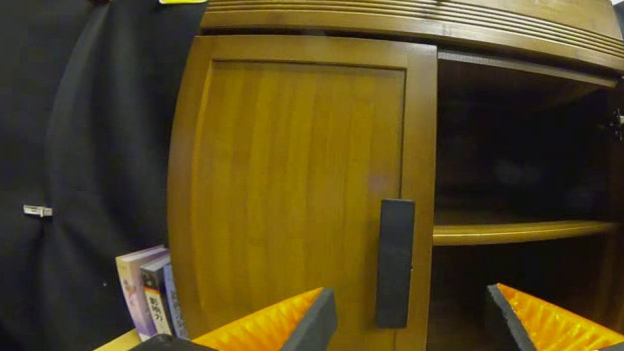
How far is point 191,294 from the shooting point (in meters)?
0.33

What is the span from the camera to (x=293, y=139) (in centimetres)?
31.9

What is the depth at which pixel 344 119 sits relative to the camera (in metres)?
0.31

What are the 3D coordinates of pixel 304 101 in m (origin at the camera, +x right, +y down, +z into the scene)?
(-0.009, -0.084, 0.318)

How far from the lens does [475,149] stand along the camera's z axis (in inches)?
24.91

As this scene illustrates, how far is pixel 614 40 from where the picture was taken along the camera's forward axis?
0.25 m

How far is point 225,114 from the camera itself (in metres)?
0.33

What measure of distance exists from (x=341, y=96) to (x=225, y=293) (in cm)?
27.3

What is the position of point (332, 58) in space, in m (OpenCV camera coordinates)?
(0.016, -0.135, 0.310)

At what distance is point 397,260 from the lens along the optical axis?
0.901 feet

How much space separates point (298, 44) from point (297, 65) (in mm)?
27

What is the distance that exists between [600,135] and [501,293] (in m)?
0.39

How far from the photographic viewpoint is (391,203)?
27.2 cm

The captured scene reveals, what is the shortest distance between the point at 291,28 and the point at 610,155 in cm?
45.9

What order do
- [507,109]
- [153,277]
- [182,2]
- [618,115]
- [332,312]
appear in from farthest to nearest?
[182,2]
[507,109]
[153,277]
[618,115]
[332,312]

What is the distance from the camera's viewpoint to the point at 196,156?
0.33 meters

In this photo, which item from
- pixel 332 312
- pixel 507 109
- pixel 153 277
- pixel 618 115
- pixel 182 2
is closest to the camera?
pixel 332 312

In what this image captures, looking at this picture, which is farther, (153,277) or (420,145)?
(153,277)

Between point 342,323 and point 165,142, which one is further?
point 165,142

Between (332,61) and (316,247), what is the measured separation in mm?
214

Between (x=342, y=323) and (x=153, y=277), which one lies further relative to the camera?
(x=153, y=277)

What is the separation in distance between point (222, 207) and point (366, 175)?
0.505 ft

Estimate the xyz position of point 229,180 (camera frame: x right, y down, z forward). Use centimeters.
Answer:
(-8.6, 0.7, 32.8)
